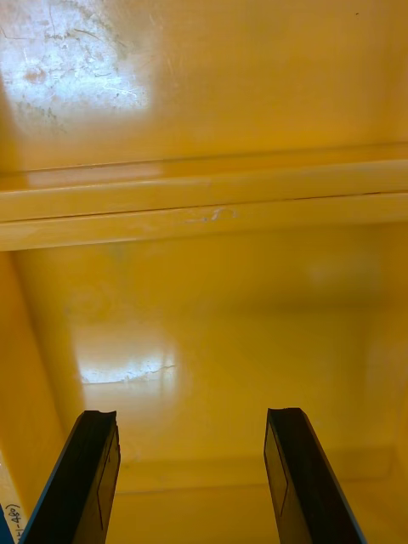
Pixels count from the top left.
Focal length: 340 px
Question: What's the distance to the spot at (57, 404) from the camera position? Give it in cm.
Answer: 28.6 cm

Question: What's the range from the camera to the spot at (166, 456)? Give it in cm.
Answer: 30.7 cm

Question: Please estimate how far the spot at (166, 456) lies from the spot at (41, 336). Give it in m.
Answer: 0.160 m

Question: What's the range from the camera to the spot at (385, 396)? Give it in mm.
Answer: 282 mm

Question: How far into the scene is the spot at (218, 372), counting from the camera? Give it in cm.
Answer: 27.4 cm

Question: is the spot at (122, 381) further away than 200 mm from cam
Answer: yep

